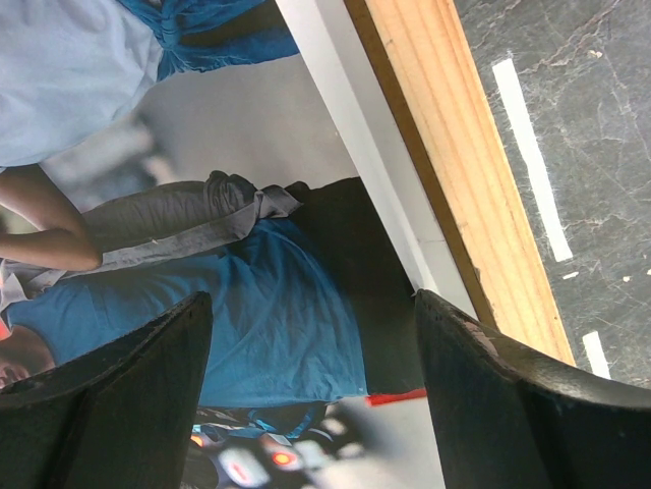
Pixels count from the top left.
Question: What's the z-distance of point (247,23) from the camera? Round it.
Answer: 0.12 meters

Question: How far does point (423,272) lie from the point of view of this shot? Round it.
Answer: 0.15 meters

Question: Can you see whether point (286,220) or point (145,401) is farther from the camera?
Answer: Point (286,220)

Question: What's the as-the-crow-flies distance from point (145,401) to point (286,220)? Round it.
Answer: 0.07 meters

Question: Identify the one closer to the camera: point (639,343) or point (359,139).
Answer: Point (359,139)

